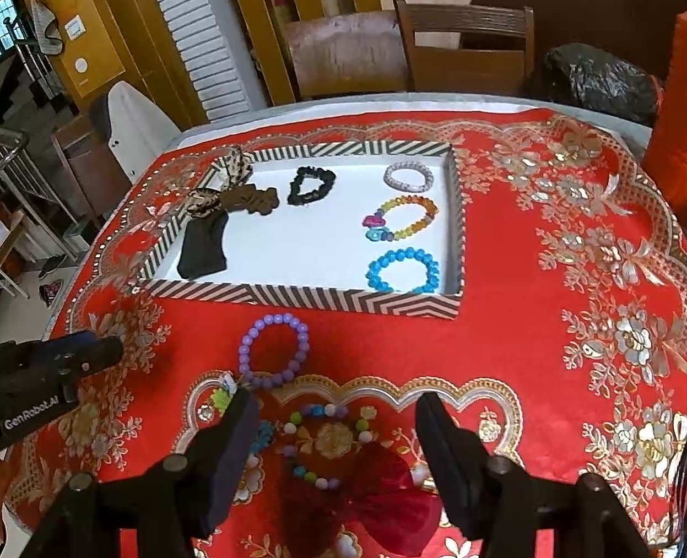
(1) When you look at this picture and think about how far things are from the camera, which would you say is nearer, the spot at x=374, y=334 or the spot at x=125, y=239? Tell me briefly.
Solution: The spot at x=374, y=334 is closest.
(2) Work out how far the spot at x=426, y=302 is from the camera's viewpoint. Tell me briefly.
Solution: 25.7 cm or so.
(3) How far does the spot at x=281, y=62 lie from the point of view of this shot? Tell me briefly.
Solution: I'd say 95.3 cm.
